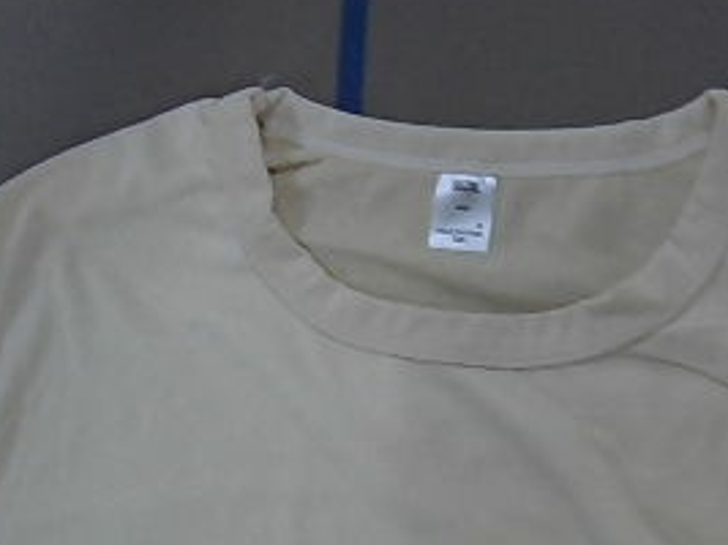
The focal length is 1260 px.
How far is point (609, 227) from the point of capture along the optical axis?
1.333 ft

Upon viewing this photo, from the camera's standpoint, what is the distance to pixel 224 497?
43.6cm

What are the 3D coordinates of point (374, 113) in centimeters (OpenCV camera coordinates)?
(0.4, -5.5, 44.8)

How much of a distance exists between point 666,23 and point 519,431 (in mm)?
141

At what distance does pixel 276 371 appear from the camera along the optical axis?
17.30 inches

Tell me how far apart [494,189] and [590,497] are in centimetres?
10.8

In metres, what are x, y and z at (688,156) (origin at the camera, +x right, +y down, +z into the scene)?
(0.103, -0.037, 0.402)

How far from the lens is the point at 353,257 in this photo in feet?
1.439

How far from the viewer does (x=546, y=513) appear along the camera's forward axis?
0.392 meters

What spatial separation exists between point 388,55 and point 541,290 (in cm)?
10.2

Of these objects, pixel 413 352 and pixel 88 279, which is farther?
pixel 88 279

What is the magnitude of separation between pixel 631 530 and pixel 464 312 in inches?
3.58

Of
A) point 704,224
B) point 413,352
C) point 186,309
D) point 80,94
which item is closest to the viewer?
point 704,224

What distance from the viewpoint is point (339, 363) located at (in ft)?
1.413

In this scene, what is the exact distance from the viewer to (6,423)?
47.8cm

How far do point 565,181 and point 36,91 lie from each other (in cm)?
21.4

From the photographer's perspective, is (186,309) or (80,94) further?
(80,94)

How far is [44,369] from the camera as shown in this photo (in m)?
0.477

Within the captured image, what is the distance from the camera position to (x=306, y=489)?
42.5cm

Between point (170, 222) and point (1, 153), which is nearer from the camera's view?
point (170, 222)

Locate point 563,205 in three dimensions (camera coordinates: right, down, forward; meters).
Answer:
(0.065, -0.022, 0.414)

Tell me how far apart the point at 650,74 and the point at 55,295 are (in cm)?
23.0

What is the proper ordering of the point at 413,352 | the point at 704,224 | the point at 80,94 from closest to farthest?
the point at 704,224, the point at 413,352, the point at 80,94
